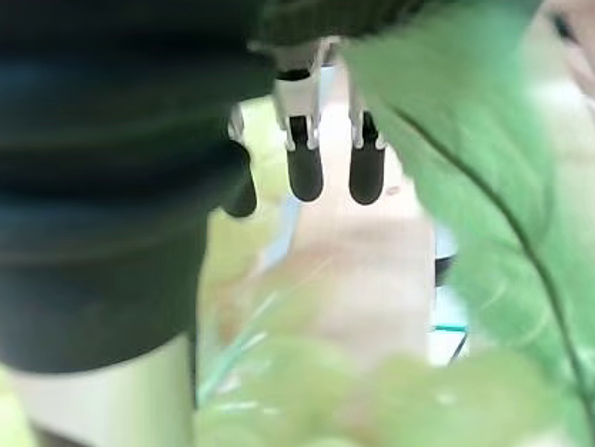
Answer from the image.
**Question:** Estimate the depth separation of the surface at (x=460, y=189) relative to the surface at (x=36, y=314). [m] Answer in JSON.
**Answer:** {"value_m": 0.102}

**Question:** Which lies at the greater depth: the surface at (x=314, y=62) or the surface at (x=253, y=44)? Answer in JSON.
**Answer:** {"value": "surface at (x=314, y=62)"}

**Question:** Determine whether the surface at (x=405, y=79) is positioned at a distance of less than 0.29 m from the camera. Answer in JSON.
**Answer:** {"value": true}

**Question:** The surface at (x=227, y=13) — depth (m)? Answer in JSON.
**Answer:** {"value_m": 0.054}

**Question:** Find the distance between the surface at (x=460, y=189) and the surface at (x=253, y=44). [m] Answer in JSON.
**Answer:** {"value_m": 0.124}

